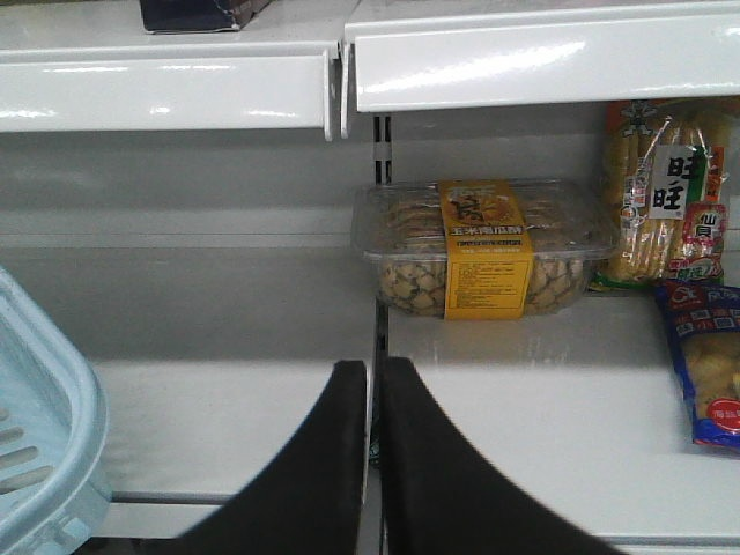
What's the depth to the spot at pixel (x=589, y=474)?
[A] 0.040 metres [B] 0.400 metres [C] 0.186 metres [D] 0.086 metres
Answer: B
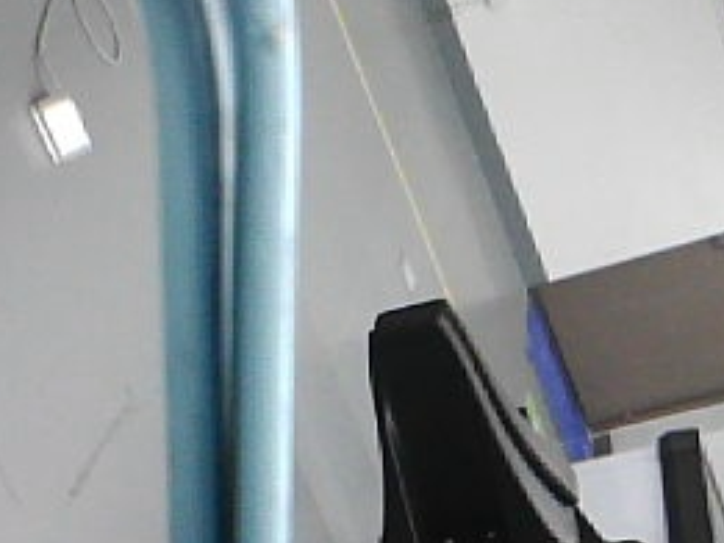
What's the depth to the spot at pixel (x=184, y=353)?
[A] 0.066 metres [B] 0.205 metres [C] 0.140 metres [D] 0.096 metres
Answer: D
